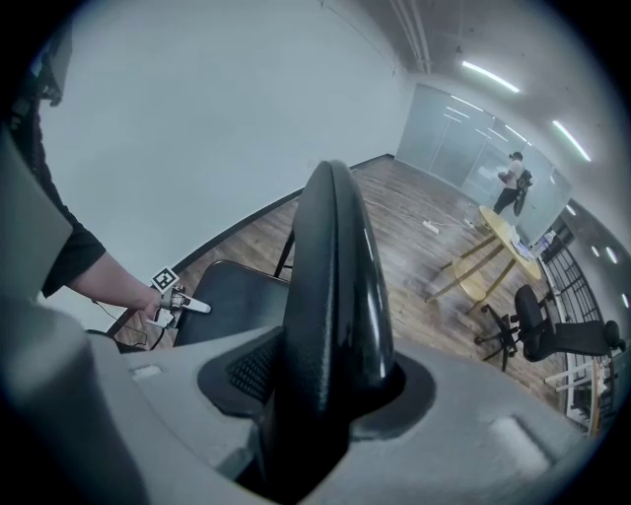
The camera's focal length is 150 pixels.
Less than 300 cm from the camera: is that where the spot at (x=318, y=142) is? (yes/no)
yes
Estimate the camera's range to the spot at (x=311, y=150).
roughly 138 cm
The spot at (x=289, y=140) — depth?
roughly 111 cm
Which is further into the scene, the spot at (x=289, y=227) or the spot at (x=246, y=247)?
the spot at (x=289, y=227)
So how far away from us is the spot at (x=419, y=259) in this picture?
roughly 121 cm
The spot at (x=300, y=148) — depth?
roughly 126 cm
